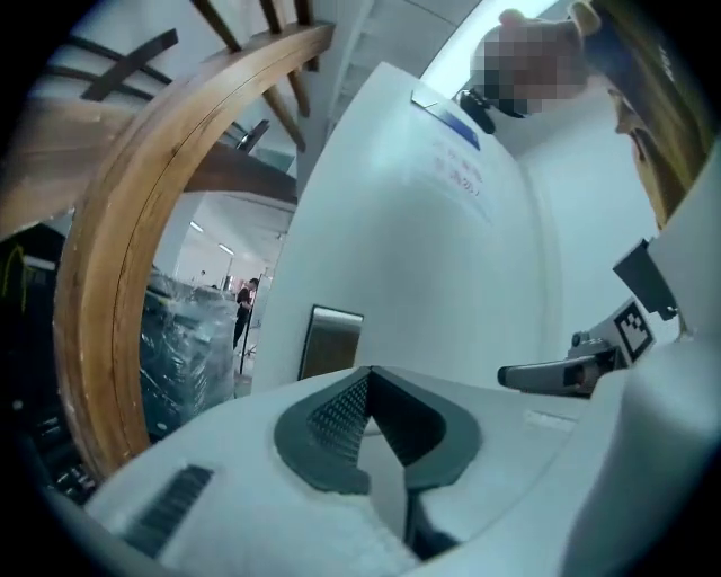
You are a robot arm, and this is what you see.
I want to know how far the point at [443, 308] is from the plate at [331, 344].

196 millimetres

Work out how far the plate at [331, 344] is from the camera's viewpoint.

207 millimetres

What's the camera depth reading for the point at [332, 225]?

228 millimetres

how far apart the point at [332, 225] and the point at [310, 287]

92 millimetres

